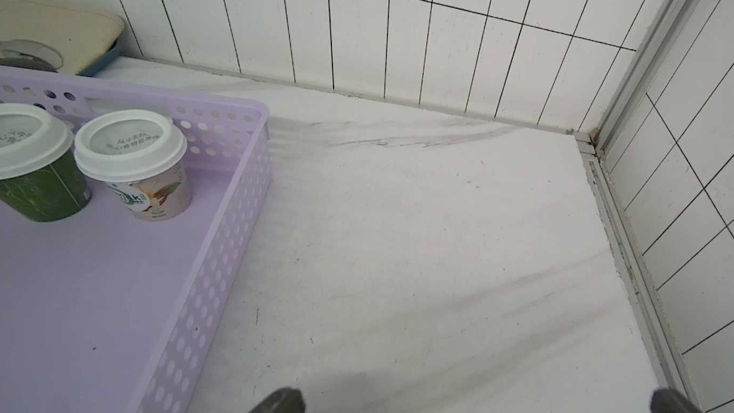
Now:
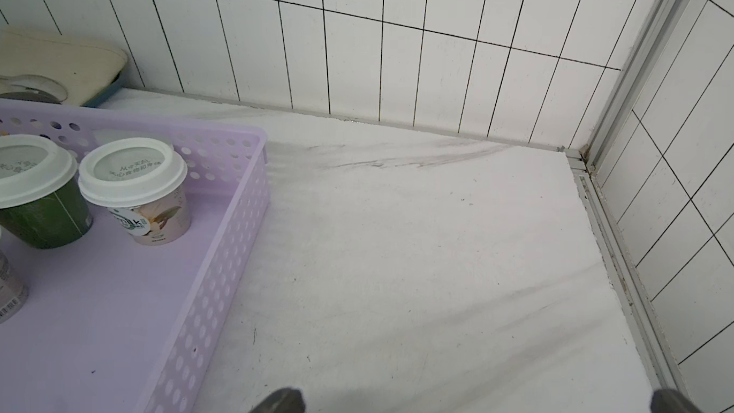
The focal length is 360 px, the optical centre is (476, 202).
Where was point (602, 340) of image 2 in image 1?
[607, 329]
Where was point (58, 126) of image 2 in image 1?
[52, 95]
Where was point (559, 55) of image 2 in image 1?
[572, 34]
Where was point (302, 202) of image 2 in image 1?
[305, 180]
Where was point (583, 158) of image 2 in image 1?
[592, 142]
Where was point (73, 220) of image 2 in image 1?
[70, 194]
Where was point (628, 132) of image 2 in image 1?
[641, 116]
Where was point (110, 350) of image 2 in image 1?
[111, 327]
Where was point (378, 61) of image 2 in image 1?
[384, 35]
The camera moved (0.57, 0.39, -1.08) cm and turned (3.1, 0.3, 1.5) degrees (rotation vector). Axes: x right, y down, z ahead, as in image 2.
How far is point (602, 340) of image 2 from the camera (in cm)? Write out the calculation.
In image 1: (607, 329)
Lens distortion: small, but non-square pixels can throw off triangulation
Estimated depth ≈ 38.9 cm
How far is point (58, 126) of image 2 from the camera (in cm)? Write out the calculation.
In image 1: (52, 95)
Lens distortion: small
With the camera's turn undone = (52, 95) rotated by (-3.1, -0.3, -1.5) degrees = (51, 126)
Disparity in x = 51 − 58 = -7 px, too small to triangulate
Estimated depth ≈ 34.4 cm
